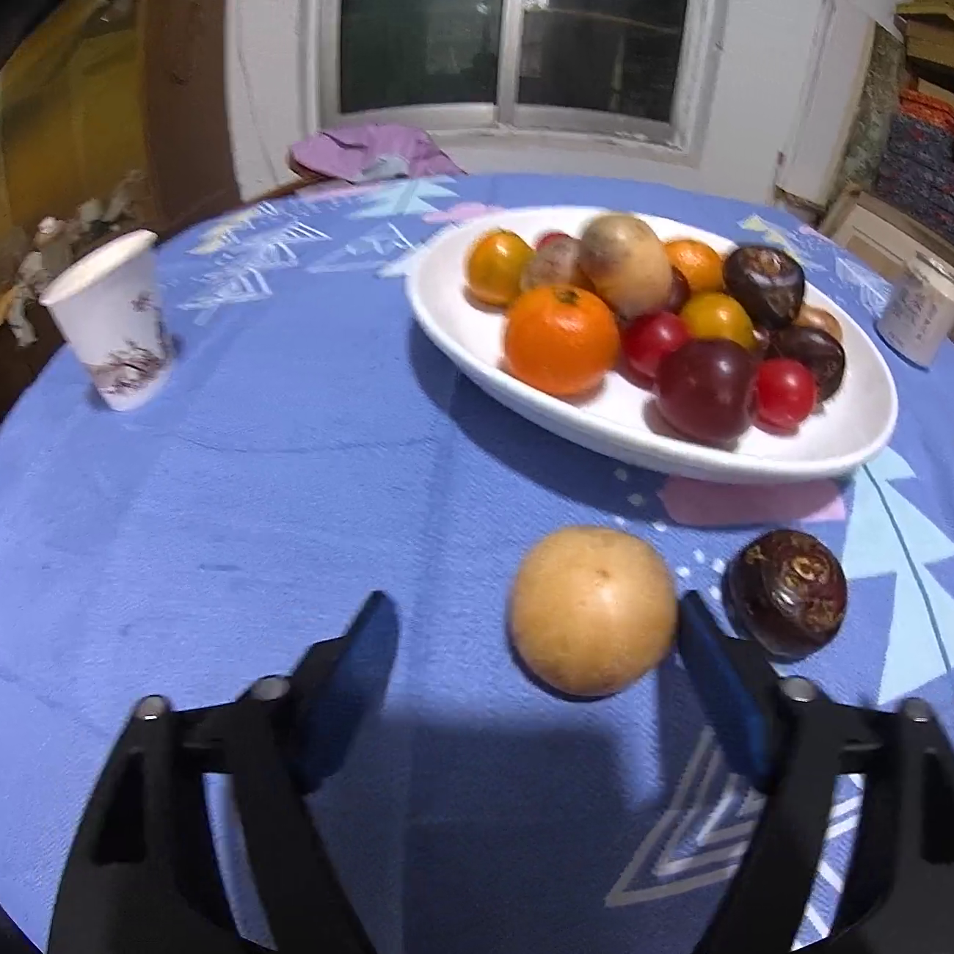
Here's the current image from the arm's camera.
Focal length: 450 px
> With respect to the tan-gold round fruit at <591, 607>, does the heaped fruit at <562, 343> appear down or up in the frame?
up
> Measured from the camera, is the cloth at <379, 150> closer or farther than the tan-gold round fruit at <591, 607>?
farther
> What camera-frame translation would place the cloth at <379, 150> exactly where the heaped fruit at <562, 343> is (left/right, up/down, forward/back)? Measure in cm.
right: 35.3; down: 68.9; back: 60.6
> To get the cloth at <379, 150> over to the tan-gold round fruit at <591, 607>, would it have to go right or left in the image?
right
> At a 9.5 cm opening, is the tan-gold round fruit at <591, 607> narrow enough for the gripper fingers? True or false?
true
